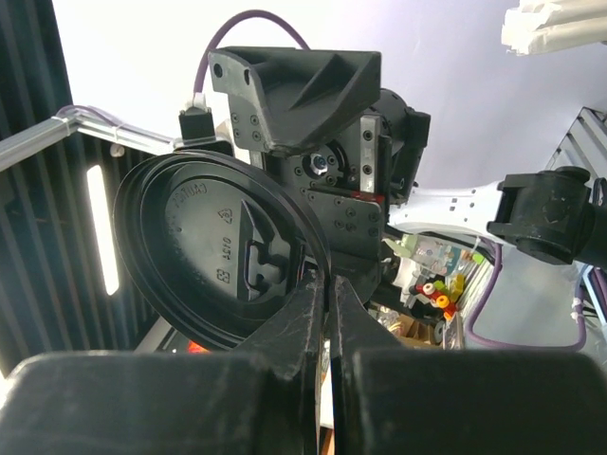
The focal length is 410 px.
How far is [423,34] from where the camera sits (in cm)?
61.5

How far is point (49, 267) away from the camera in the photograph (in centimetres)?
281.0

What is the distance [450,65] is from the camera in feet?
2.065

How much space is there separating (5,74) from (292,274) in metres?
2.545

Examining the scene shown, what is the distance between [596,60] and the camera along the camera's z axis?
22.35 inches

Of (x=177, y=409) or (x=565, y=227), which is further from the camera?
(x=565, y=227)

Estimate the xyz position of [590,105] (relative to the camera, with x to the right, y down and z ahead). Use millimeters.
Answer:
(449, -191, 605)

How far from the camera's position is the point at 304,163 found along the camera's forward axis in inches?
10.45

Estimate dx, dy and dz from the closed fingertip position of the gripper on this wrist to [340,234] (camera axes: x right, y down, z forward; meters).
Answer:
(0.015, -0.015, 0.107)

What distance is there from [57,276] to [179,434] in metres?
3.310

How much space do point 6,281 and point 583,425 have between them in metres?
3.085

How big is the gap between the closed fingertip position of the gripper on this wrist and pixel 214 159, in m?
0.059

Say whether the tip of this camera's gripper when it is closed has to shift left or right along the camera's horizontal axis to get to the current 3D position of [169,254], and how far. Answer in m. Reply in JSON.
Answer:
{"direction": "left", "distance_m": 0.065}

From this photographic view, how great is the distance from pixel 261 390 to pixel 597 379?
0.029m

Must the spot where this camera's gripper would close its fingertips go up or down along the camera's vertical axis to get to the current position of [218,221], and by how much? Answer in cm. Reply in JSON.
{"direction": "up", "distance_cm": 2.2}

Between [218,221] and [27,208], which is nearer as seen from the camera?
[218,221]

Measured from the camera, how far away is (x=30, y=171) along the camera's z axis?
2457 millimetres

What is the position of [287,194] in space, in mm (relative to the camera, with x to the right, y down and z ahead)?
(-5, -11, 138)

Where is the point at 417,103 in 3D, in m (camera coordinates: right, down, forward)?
(0.192, -0.207, 0.676)

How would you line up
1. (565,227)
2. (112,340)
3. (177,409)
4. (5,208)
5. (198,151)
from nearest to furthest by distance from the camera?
1. (177,409)
2. (198,151)
3. (565,227)
4. (5,208)
5. (112,340)

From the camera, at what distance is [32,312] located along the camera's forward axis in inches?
108.11

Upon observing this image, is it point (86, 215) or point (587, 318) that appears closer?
point (587, 318)

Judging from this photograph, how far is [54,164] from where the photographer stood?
2.592m

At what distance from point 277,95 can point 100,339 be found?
12.599 ft

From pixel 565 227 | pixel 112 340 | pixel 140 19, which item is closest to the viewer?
pixel 565 227

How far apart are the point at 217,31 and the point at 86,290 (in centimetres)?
305.0

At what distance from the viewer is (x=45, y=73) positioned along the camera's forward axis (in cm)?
230.0
